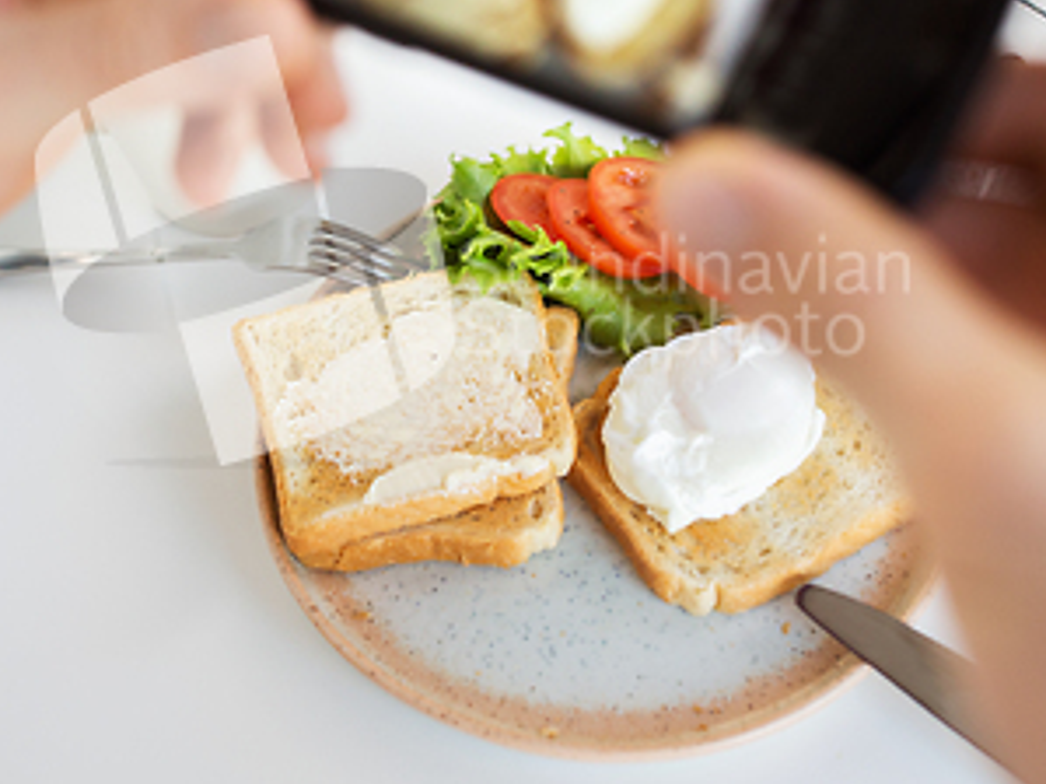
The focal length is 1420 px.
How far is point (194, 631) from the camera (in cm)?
44.7
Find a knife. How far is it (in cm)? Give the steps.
Location: (900, 656)
Endpoints: (806, 586), (998, 761)
Size in pixels = √((998 - 806)² + (761 - 586)²) = 260 px
True size ≈ 7.6 cm
Distance from the camera = focal length · true size / size in pixels = 1420 · 7.6 / 260 = 41.5 cm
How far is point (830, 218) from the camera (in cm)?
27.6
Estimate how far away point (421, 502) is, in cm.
44.6
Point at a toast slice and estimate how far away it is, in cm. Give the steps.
Location: (404, 407)
Endpoints: (264, 435), (557, 372)
Size in pixels = √((557 - 264)² + (435 - 372)²) = 300 px
True size ≈ 10.2 cm
Distance from the camera = focal length · true size / size in pixels = 1420 · 10.2 / 300 = 48.3 cm
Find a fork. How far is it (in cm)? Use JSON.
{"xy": [243, 250], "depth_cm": 49.7}
